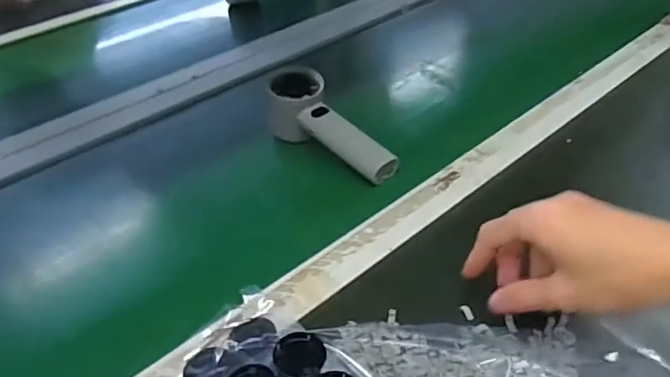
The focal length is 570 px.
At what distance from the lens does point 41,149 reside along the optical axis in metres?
0.630

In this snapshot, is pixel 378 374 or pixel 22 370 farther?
pixel 22 370

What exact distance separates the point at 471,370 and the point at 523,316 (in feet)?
0.189

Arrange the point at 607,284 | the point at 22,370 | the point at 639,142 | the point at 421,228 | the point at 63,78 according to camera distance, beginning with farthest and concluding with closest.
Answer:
1. the point at 63,78
2. the point at 22,370
3. the point at 639,142
4. the point at 421,228
5. the point at 607,284

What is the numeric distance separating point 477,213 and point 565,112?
177 mm

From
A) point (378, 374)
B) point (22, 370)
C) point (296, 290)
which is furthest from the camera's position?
point (22, 370)

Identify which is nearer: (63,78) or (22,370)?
(22,370)

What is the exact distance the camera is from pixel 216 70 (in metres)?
0.739

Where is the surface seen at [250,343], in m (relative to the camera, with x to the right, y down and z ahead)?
(-0.051, 0.093, 0.347)

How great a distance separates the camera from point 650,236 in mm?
301

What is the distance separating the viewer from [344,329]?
1.262 ft

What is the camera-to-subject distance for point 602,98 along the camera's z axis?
1.914 feet

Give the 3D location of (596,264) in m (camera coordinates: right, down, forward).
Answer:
(0.142, 0.041, 0.311)

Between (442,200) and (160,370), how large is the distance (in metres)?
0.258

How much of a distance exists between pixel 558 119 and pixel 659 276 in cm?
29.7

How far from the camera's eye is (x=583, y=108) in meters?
0.577

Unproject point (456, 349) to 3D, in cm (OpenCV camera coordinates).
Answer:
(7.9, 10.4, 37.1)

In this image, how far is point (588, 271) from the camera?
314mm

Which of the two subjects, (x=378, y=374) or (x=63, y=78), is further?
(x=63, y=78)

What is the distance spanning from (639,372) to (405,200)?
220mm

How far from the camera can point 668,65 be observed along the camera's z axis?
61.4cm

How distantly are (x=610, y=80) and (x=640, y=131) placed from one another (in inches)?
3.18

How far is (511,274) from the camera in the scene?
0.401 m
